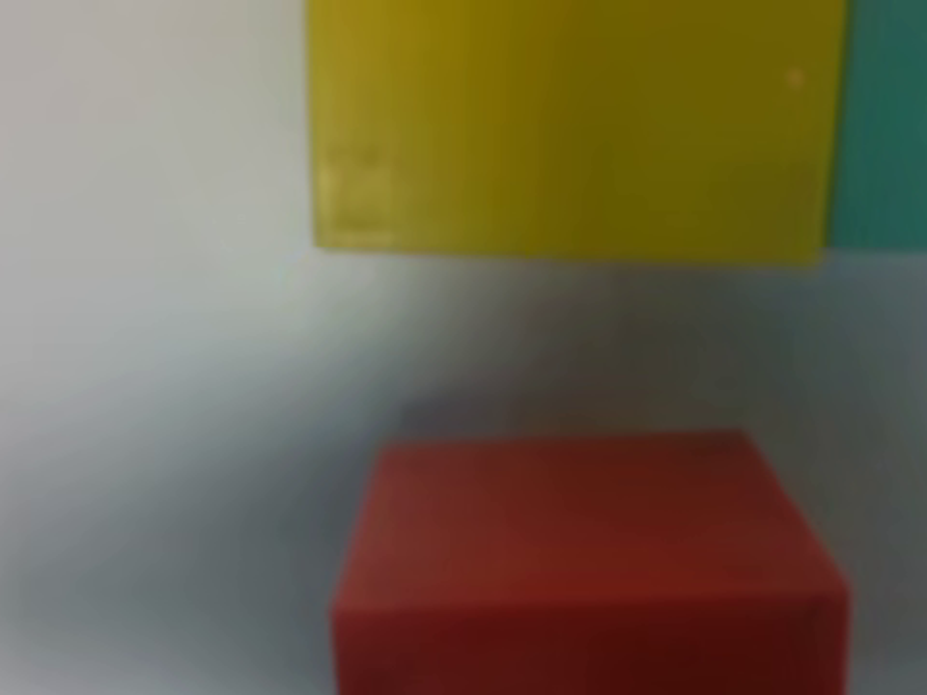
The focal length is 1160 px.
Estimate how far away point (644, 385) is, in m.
0.14
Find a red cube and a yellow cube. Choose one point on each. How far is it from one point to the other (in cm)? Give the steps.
Red cube: pixel (582, 638), depth ≈ 9.8 cm
Yellow cube: pixel (574, 124), depth ≈ 9.2 cm
Difference in the image plane ≈ 4.1 cm
Depth difference = 9.8 − 9.2 = 0.6 cm
Distance = √(difference in the image plane² + depth difference²) = √(4.1² + 0.6²) = 4.1 cm
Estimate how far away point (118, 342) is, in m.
0.14
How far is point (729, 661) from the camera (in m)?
0.10
